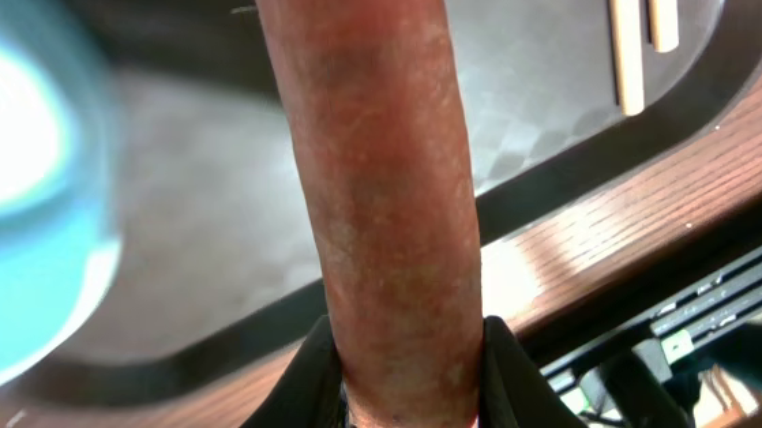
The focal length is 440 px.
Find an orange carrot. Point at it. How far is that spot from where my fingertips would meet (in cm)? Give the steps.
Where the fingertips would meet: at (412, 339), depth ≈ 9.5 cm
Orange carrot: at (381, 142), depth ≈ 6.6 cm
Ahead = object depth − fingertip depth = 6.6 − 9.5 = -2.9 cm
Right of the fingertips ≈ -0.4 cm
Down from the fingertips ≈ -4.0 cm
Straight-line distance = √(ahead² + right² + down²) = √((-2.9)² + (-0.4)² + (-4.0)²) = 5.0 cm
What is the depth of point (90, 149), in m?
0.13
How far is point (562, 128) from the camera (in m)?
0.16
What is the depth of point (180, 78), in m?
0.12
